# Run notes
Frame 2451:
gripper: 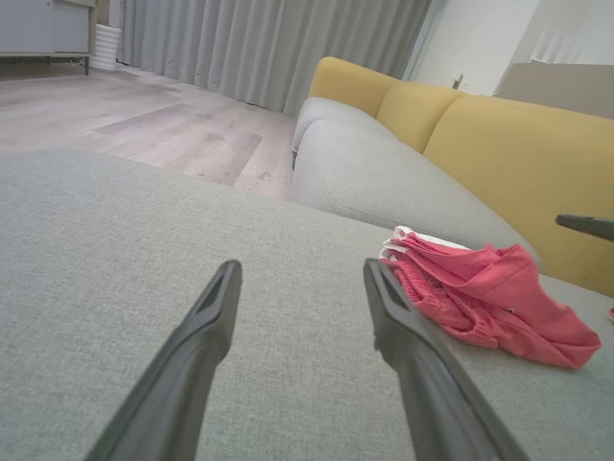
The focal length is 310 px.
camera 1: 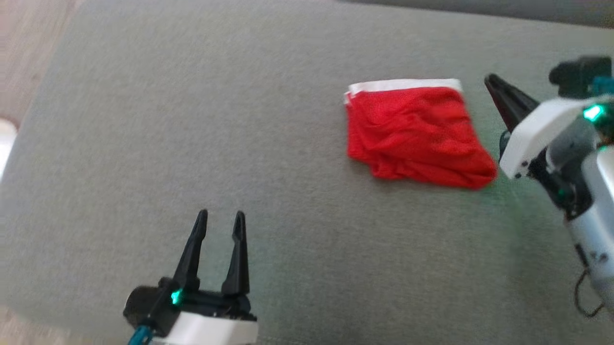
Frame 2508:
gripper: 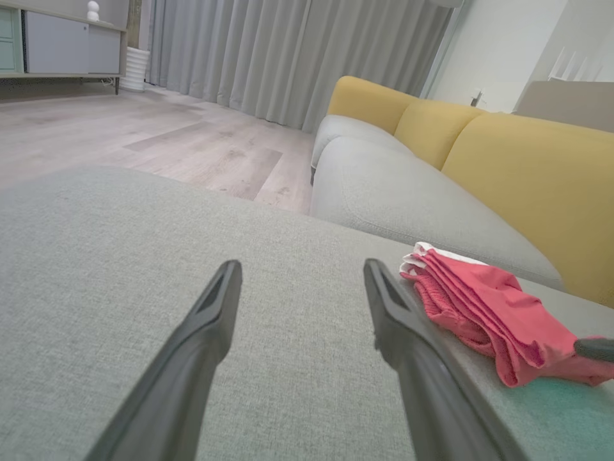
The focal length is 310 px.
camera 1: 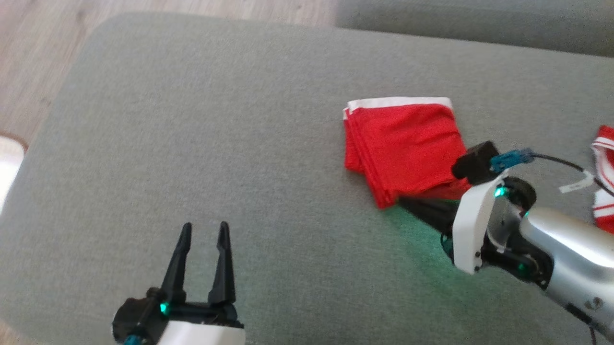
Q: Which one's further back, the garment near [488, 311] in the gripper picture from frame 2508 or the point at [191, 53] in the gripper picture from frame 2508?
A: The point at [191, 53] in the gripper picture from frame 2508
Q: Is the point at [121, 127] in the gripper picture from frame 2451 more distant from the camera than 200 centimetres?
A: No
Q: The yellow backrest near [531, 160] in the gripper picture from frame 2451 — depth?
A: 93 centimetres
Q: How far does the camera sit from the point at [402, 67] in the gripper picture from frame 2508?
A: 348 centimetres
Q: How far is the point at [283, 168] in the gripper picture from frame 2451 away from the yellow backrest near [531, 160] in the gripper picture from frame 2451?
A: 124 centimetres
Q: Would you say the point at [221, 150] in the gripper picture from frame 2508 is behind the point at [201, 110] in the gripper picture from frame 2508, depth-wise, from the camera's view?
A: No
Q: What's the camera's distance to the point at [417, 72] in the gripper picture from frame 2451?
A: 305 centimetres
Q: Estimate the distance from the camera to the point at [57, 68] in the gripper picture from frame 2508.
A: 195 centimetres
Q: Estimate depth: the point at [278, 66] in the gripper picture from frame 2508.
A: 348 centimetres
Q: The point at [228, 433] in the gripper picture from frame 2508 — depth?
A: 17 centimetres
